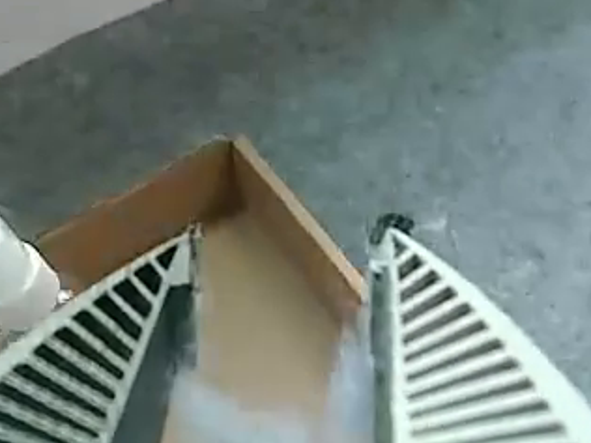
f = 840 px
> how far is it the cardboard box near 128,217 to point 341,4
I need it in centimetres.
19.2 centimetres
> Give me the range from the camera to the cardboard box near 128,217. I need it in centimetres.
37.1 centimetres
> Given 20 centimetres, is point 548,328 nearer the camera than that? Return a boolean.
false
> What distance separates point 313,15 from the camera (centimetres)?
47.7 centimetres
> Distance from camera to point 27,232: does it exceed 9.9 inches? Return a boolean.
true
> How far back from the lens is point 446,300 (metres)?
0.112 metres
